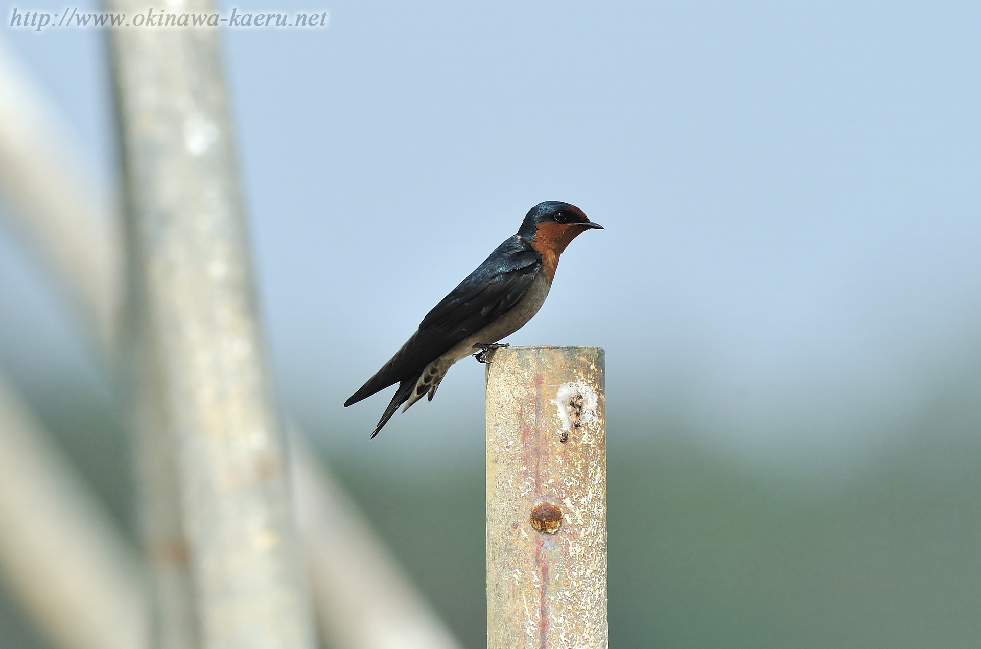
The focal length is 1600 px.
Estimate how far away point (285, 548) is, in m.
0.331
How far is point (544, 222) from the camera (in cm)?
76.5
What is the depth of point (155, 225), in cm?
33.2
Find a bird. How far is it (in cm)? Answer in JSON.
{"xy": [480, 306], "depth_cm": 72.3}
